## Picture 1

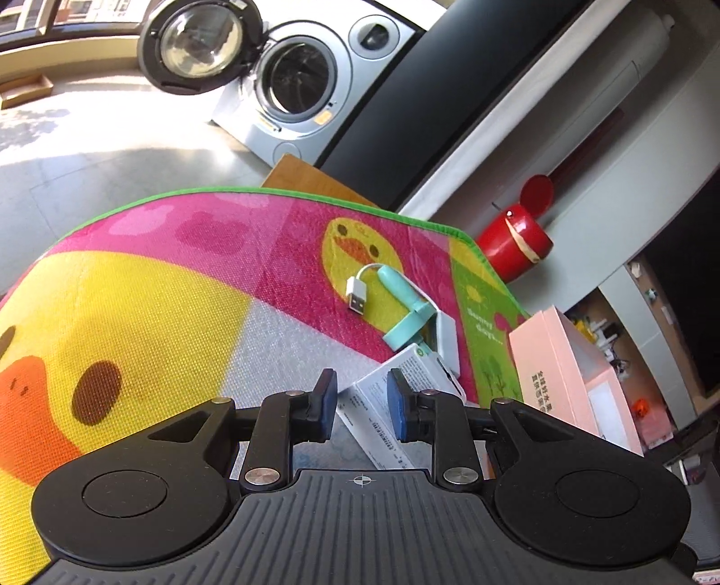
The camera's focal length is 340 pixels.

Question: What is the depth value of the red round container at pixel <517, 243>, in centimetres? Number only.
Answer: 115.6

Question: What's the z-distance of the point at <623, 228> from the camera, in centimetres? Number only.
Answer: 131.1

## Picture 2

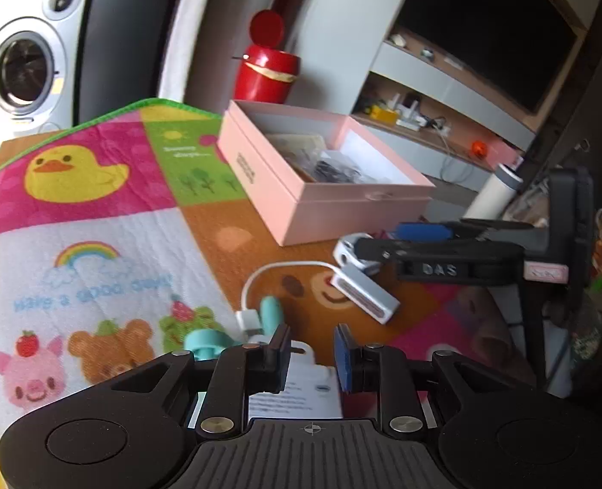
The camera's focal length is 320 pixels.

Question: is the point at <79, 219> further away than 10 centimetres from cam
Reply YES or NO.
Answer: YES

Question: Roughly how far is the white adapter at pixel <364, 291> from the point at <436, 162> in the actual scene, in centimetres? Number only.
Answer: 224.2

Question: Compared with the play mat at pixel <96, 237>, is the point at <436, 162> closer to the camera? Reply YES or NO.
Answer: NO

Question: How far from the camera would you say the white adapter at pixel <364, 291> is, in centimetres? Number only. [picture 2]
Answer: 26.3

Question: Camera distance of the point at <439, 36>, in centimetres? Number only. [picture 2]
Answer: 157.5

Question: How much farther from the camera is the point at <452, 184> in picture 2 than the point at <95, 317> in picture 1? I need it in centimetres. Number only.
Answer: 223.2

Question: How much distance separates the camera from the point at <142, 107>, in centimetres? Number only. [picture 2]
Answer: 40.6

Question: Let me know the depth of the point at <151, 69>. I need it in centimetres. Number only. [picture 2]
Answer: 100.9

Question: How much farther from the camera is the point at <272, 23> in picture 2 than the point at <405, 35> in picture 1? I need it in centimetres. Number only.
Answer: 29.9

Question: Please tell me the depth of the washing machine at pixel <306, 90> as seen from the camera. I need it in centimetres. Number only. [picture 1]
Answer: 117.7

